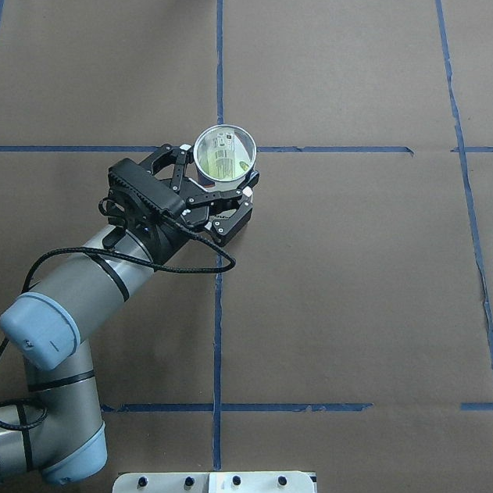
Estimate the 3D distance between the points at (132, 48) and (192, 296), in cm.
45.9
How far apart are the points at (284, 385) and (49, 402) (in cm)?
32.1
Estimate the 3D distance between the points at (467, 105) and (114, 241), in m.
0.672
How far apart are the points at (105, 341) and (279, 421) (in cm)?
27.1
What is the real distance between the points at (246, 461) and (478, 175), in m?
0.570
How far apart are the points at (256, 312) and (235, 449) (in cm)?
18.8
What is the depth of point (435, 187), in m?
0.878
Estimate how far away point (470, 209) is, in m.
0.862
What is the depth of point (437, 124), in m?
0.918
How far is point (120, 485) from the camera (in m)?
0.708
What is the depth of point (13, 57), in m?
0.949
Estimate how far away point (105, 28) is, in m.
0.981
